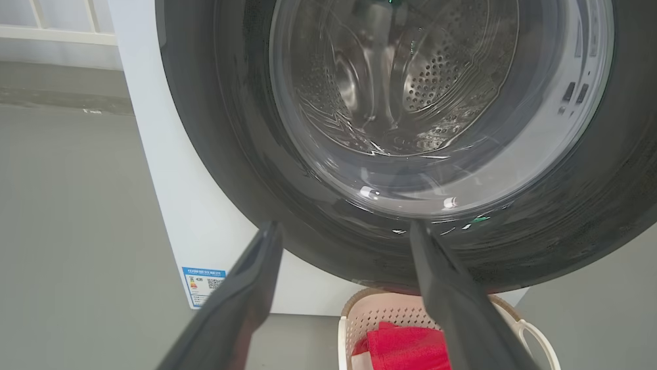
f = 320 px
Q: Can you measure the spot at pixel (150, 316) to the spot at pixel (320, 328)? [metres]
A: Around 0.312 metres
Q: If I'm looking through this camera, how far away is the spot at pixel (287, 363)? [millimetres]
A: Around 551 millimetres
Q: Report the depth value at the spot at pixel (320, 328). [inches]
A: Around 23.7 inches
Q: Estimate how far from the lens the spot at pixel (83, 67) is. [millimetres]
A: Around 1152 millimetres
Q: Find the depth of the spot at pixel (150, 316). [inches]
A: Around 23.7 inches
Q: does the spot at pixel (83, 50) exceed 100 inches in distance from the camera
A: No
